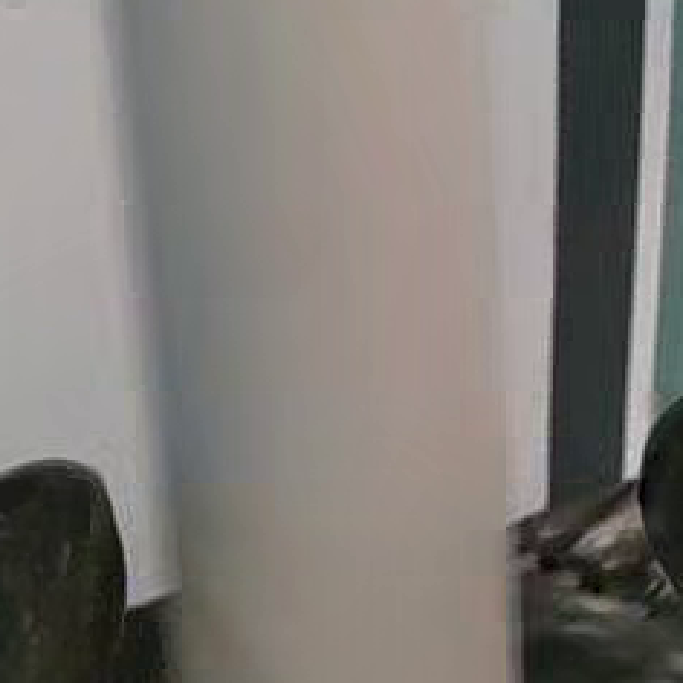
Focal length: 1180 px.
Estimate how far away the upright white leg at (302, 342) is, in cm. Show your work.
True size: about 2.7 cm
Edge pixels: (158, 351), (497, 331)
Apparent size = sqrt((497 - 158)^2 + (351 - 331)^2) = 340 px
Depth = focal length * true size / apparent size = 1180 * 2.7 / 340 = 9.4 cm
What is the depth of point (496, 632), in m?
0.094
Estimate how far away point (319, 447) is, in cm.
9.0
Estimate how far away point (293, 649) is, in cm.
9.4
